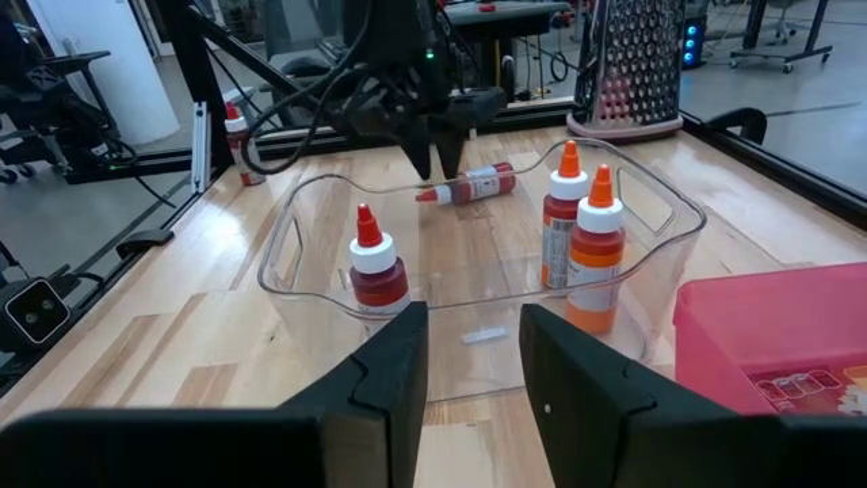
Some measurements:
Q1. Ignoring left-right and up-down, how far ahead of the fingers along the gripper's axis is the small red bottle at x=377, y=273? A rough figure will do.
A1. 14 centimetres

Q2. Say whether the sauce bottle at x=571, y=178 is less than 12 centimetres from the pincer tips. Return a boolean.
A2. false

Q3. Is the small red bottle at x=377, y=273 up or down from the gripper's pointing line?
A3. down

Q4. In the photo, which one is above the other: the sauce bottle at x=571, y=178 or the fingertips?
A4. the sauce bottle at x=571, y=178

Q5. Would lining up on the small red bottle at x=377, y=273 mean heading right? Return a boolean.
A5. false

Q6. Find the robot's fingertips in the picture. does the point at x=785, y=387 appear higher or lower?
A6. lower

